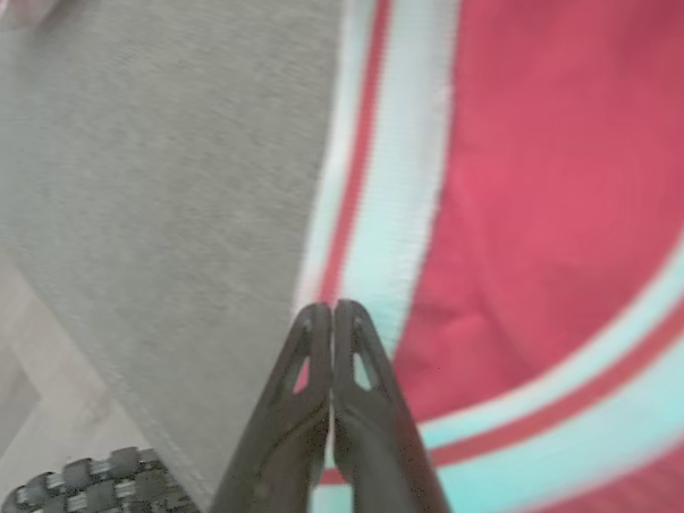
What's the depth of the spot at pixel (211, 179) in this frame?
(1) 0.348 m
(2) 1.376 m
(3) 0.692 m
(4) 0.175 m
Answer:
(4)
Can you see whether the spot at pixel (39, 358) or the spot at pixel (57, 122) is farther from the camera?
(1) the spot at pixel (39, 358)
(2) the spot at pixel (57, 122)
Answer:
(1)
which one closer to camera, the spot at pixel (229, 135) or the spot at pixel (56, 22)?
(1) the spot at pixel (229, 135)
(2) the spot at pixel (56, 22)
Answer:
(1)
